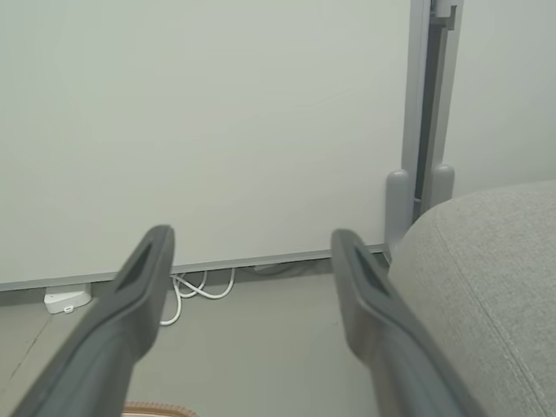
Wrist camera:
Query: Need to know how much deeper point (232, 202) is than point (73, 63).
a) 7.2 cm
b) 13.8 cm
Result: b
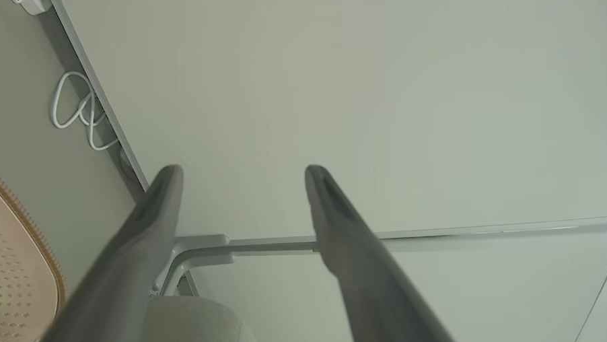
Query: Need to know how much deeper point (293, 306) is than point (72, 26).
a) 37.9 cm
b) 54.0 cm
c) 18.7 cm
d) 26.6 cm
Result: b
